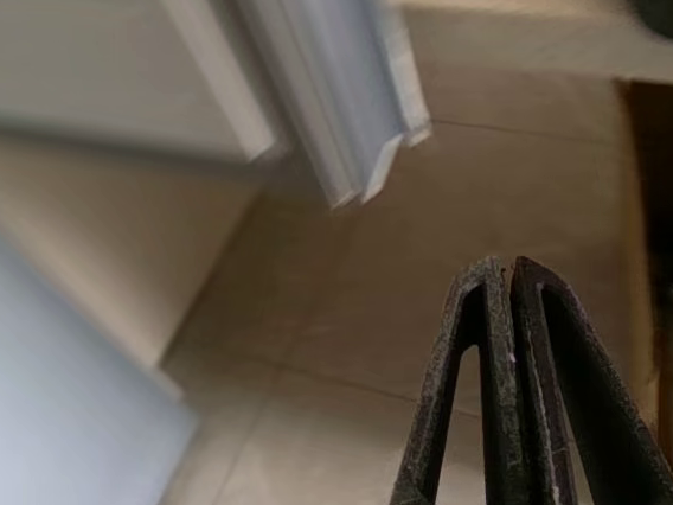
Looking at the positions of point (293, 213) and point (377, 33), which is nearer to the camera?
point (377, 33)

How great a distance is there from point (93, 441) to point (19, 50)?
735mm

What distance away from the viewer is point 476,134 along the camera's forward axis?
4.987ft

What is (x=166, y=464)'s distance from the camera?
121.3 cm

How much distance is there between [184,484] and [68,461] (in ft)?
0.870

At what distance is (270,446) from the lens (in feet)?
4.109

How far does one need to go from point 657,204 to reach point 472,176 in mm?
383

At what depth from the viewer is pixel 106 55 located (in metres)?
0.413

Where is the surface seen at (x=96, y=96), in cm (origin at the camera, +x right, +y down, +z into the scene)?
(-12.9, -8.5, 44.9)

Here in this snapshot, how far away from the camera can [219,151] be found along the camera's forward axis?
0.440 m

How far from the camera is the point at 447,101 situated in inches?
62.67

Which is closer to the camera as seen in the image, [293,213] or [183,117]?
[183,117]

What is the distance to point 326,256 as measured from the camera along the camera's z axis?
144.4cm

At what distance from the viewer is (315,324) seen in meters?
1.365

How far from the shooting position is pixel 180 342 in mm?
1408

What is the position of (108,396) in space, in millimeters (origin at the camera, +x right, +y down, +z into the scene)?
(-307, 197, 1084)

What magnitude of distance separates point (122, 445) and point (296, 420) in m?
0.278

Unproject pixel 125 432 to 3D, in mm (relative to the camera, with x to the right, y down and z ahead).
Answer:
(-296, 256, 1121)

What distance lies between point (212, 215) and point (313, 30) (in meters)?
1.017

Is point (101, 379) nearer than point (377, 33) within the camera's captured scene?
No

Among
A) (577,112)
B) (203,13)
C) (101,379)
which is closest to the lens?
(203,13)

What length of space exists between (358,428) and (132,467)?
341 millimetres

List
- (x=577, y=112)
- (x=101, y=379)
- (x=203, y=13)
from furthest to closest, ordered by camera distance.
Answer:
(x=577, y=112), (x=101, y=379), (x=203, y=13)
